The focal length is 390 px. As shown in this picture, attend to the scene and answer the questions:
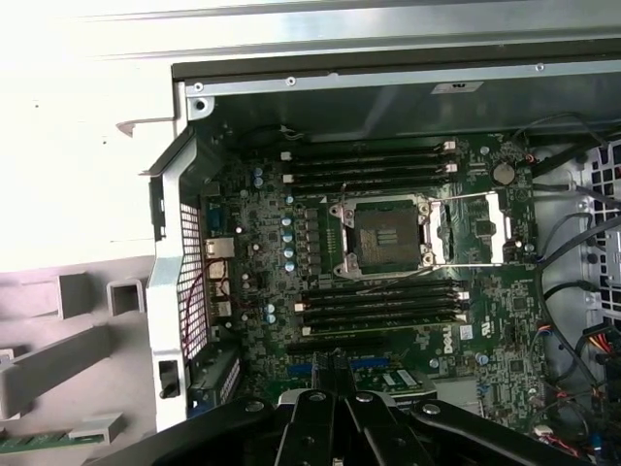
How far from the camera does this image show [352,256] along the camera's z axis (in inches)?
13.90

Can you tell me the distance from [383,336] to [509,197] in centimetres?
17.7

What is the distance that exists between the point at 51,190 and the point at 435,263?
374mm

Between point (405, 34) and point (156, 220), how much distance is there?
0.999 feet

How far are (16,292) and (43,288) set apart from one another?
0.026 metres

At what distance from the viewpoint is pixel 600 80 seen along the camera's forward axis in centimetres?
22.8

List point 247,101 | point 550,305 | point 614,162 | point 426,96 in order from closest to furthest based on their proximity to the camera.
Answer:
point 247,101 → point 426,96 → point 614,162 → point 550,305

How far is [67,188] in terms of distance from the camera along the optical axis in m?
0.372

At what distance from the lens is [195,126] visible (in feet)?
0.709

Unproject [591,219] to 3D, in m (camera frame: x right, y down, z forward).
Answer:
(0.251, -0.018, 0.337)

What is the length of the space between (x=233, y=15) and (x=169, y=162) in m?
0.238

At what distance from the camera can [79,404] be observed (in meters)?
0.362

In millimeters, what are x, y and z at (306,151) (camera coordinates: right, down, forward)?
(-2, -81, 351)

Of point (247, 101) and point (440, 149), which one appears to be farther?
point (440, 149)

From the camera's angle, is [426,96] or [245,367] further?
[245,367]

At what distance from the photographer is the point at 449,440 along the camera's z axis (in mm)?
96

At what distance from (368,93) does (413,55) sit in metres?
0.033

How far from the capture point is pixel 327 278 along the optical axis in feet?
1.164

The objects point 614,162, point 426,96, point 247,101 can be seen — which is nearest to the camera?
point 247,101

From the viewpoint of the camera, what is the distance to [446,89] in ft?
0.811

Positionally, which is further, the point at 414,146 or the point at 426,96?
the point at 414,146

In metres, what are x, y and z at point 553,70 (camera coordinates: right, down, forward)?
(0.136, -0.094, 0.210)

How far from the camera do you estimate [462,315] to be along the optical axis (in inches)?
13.44
